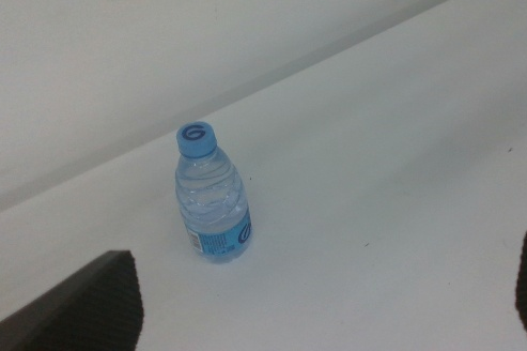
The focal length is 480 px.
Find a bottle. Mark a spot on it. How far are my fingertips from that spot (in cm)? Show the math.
Where the fingertips would meet: at (328, 277), depth ≈ 11.9 cm
Bottle: at (213, 195), depth ≈ 42.8 cm
Ahead = object depth - fingertip depth = 42.8 - 11.9 = 30.9 cm
Right of the fingertips ≈ -9.2 cm
Down from the fingertips ≈ 0.2 cm
Distance = sqrt(ahead^2 + right^2 + down^2) = sqrt(30.9^2 + (-9.2)^2 + 0.2^2) = 32.2 cm
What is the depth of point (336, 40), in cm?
79.4
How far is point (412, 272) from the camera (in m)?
0.480
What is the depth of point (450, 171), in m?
0.561
